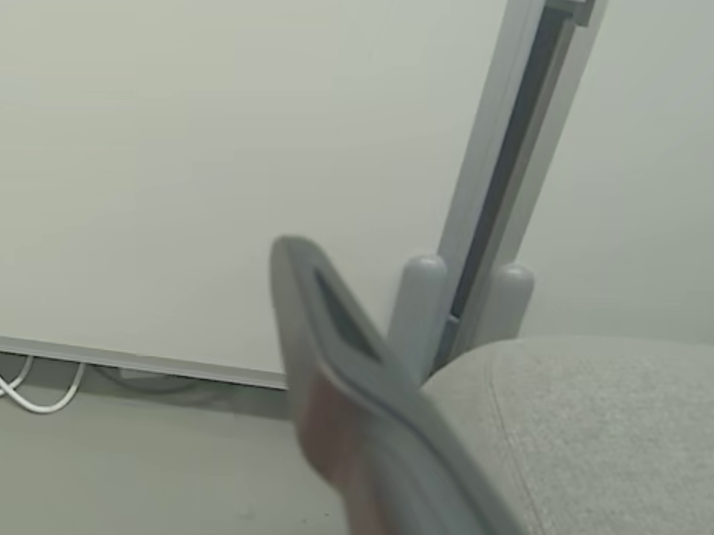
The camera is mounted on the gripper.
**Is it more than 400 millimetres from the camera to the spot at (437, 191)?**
yes

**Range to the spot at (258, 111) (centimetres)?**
66.4 centimetres

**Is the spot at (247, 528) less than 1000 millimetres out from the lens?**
yes

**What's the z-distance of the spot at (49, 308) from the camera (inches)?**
29.1 inches

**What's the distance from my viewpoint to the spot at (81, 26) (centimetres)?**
60.1 centimetres

